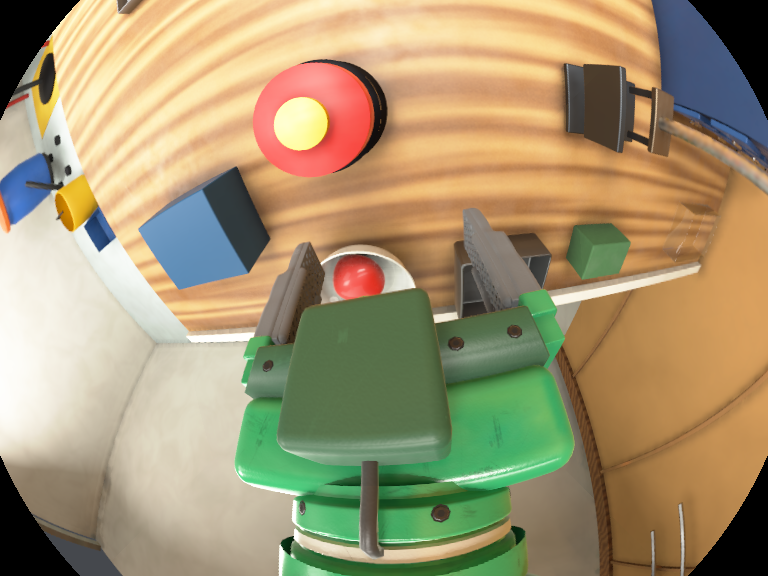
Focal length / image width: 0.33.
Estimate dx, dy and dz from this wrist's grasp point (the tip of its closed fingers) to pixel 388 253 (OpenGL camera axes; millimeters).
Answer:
(3, 15, -164)

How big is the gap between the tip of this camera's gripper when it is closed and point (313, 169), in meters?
0.094

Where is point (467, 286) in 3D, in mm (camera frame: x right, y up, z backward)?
(134, 2, -391)

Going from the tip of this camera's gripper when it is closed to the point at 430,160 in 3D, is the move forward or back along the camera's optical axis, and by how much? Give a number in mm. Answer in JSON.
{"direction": "forward", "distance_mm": 108}

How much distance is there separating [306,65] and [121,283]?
10.486 ft

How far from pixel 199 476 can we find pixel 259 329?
7.323 ft

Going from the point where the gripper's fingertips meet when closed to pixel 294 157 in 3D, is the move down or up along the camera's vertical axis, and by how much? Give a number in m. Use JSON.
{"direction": "up", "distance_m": 0.073}

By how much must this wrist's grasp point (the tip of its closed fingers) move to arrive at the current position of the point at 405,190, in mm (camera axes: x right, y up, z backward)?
(23, 90, -135)

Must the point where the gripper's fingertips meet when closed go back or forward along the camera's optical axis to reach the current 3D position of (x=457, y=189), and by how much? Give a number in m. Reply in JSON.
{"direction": "forward", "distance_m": 0.131}

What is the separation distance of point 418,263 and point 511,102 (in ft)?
0.835

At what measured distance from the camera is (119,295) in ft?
5.939

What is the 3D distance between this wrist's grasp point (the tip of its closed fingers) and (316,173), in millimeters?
93

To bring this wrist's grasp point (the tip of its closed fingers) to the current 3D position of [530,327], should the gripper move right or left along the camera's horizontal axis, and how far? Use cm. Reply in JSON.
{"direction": "right", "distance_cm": 4.0}

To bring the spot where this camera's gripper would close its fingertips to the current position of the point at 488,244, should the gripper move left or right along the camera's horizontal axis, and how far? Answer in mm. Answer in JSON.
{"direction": "right", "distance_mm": 46}

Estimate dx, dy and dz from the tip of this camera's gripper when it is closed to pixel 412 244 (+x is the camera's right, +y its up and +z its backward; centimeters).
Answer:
(3.7, 3.2, -18.9)

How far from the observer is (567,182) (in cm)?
26.0

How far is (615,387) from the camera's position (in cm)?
73.2

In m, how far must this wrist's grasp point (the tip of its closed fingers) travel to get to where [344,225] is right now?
0.188

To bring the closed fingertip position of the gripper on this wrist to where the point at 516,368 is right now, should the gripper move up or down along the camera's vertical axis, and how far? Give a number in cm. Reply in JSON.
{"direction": "down", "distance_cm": 5.0}

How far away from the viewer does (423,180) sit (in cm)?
28.1
